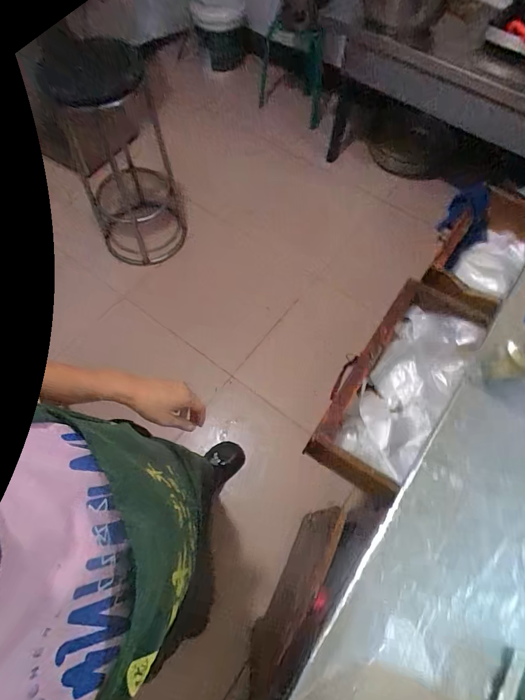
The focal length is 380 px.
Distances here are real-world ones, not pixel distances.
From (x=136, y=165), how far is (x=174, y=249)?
1.240 feet

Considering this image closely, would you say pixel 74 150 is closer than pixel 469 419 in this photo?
No

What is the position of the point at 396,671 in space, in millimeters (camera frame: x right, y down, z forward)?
(162, 390, 467)

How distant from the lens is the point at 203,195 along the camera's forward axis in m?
1.734

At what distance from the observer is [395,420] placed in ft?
2.387

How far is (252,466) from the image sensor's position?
1363mm

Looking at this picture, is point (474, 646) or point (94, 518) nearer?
point (94, 518)

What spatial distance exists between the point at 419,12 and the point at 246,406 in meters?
1.614

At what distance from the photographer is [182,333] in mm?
1630

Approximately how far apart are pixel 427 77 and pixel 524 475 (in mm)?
1741

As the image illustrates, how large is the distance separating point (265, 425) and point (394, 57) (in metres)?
1.653

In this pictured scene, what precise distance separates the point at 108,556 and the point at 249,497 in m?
1.101

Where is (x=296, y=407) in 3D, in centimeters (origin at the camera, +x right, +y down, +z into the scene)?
(12.5, 21.6, 143.4)

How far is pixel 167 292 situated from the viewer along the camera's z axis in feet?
5.896

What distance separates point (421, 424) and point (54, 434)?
0.647m

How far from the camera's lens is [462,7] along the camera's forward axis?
201.9cm

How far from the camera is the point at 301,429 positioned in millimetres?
1404

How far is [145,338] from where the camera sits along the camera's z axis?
1632 millimetres

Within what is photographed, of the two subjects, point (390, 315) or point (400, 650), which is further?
point (390, 315)

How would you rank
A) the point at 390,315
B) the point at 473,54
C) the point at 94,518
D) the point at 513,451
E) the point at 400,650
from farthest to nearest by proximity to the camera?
1. the point at 473,54
2. the point at 390,315
3. the point at 513,451
4. the point at 400,650
5. the point at 94,518

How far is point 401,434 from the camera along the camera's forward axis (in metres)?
0.714

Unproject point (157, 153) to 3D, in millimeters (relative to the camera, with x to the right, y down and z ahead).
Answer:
(-430, -802, 1574)

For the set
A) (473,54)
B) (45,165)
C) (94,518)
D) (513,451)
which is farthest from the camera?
(45,165)
